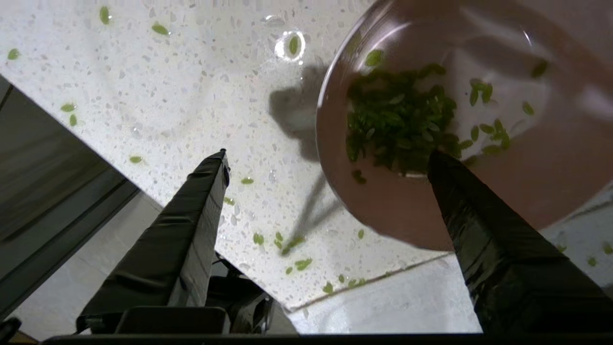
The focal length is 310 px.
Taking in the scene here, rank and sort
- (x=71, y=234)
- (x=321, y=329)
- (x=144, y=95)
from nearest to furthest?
(x=144, y=95)
(x=321, y=329)
(x=71, y=234)

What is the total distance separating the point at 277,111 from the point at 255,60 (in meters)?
0.03

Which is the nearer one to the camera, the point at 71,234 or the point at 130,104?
the point at 130,104

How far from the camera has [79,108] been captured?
0.602 feet

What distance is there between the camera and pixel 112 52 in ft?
0.54

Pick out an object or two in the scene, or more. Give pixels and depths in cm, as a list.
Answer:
- bowl [383,206]: 15.4 cm

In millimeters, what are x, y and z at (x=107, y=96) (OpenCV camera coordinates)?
(-116, -45, 178)

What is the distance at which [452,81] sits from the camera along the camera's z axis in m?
0.15

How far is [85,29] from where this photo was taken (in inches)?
6.30

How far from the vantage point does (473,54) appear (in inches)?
5.66

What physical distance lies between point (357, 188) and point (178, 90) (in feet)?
0.36

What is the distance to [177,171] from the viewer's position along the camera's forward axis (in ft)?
0.65

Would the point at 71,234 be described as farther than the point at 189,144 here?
Yes

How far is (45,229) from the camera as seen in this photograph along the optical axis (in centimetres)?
72.1

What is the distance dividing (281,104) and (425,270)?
5.67 inches

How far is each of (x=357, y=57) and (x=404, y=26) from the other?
2.5 cm

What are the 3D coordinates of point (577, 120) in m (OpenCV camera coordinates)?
(0.129, -0.026, 0.146)

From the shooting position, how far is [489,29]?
0.452 ft
